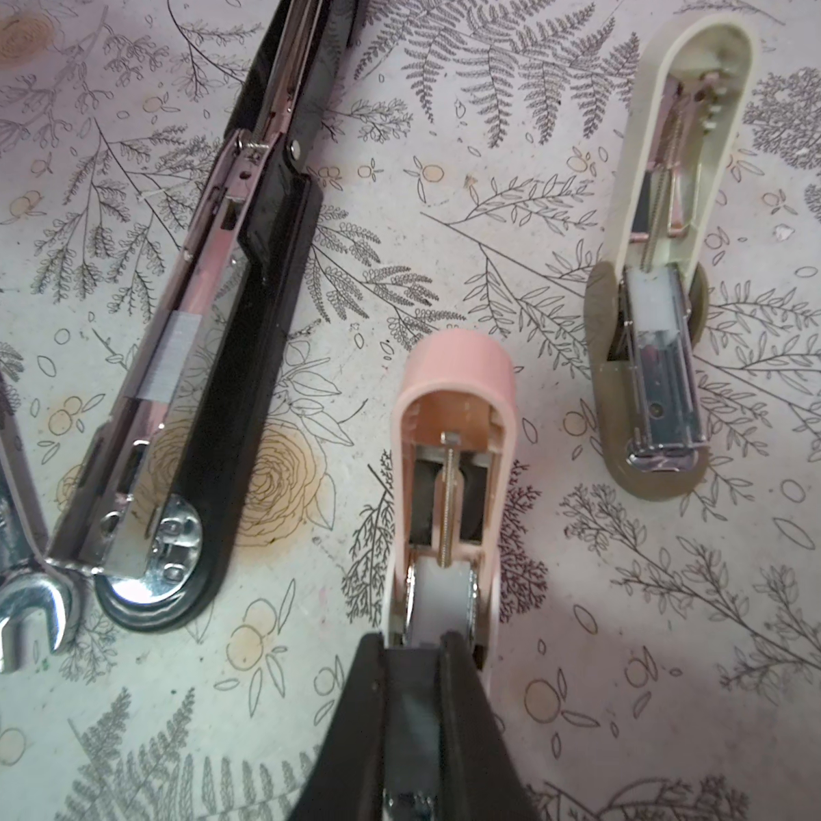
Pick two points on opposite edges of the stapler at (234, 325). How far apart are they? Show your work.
Real size ≈ 18.0 cm
Edge pixels: (111, 618), (322, 118)
Size in pixels = √((322 − 111)² + (618 − 118)²) = 543 px
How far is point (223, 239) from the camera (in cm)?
14.3
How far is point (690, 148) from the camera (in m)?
0.117
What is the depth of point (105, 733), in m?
0.125
